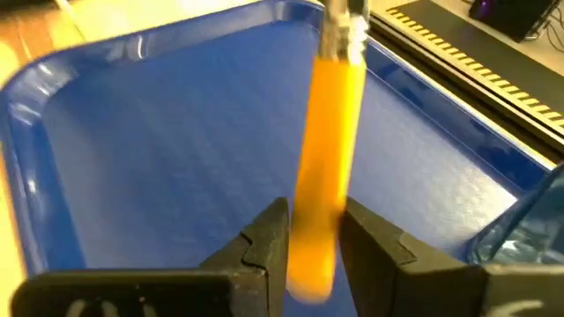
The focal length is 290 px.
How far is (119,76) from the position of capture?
11.16 inches

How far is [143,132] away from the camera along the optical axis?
0.247 metres

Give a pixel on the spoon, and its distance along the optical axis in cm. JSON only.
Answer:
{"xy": [328, 150], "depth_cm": 9.2}

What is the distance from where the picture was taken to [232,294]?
3.5cm

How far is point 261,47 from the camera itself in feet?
1.098

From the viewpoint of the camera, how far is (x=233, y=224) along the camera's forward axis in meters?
0.207

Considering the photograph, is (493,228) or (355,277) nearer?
(355,277)

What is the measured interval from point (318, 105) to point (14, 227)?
0.228 m

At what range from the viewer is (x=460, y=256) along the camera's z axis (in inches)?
8.18

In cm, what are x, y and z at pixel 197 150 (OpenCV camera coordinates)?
(-7.6, -0.7, 24.1)

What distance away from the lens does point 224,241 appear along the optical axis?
0.652ft

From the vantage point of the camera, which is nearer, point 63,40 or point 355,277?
point 355,277

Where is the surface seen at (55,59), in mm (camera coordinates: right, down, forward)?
(-211, -90, 257)

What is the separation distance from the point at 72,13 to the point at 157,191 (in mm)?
286

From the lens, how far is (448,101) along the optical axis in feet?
0.924

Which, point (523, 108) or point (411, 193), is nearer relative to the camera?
point (411, 193)

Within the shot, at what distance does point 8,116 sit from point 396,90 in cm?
34.8

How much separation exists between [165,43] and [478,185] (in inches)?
13.37
